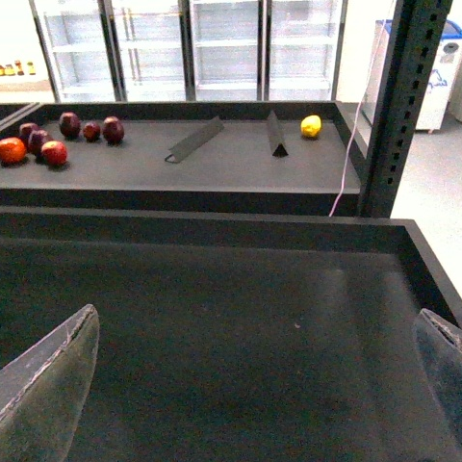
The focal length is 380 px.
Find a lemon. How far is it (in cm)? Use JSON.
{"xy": [311, 126], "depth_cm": 132.8}
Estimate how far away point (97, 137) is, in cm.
138.5
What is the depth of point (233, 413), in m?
0.51
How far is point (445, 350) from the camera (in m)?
0.09
